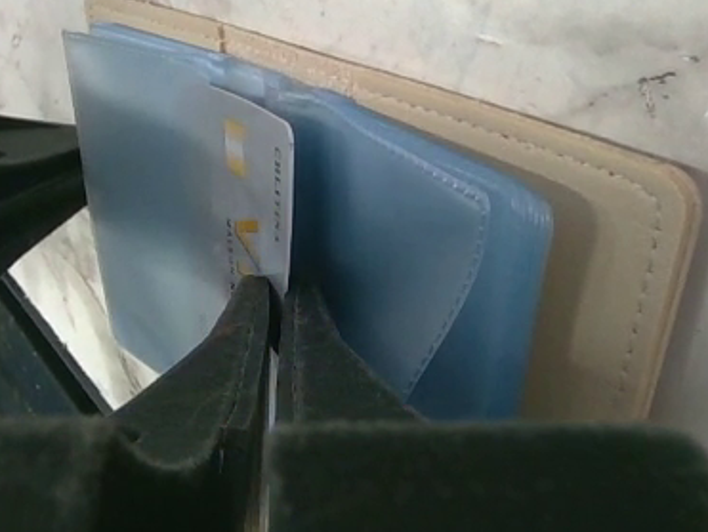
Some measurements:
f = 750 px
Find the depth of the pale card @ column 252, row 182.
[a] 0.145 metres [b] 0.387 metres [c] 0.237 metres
[a] 0.145 metres
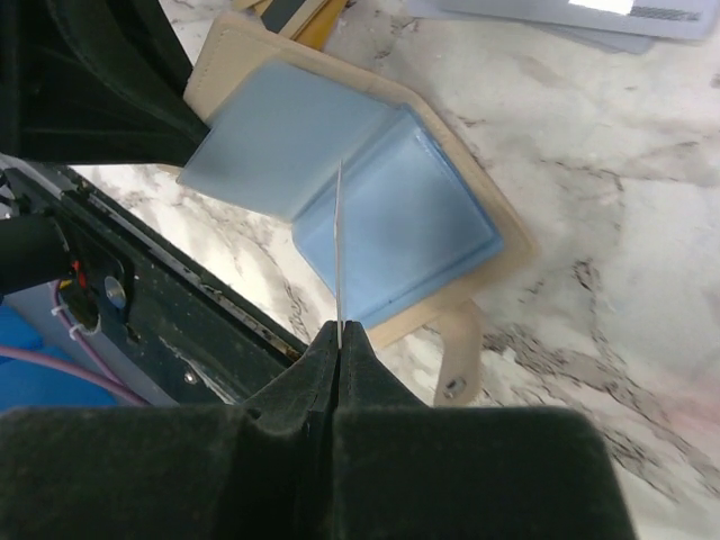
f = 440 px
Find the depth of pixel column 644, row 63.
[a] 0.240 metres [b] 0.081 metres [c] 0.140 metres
[c] 0.140 metres
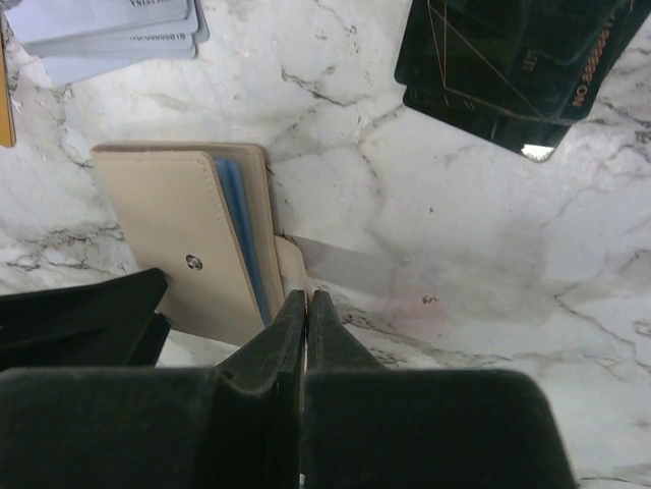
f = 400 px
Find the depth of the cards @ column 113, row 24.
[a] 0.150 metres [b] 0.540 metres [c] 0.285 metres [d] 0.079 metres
[a] 0.150 metres
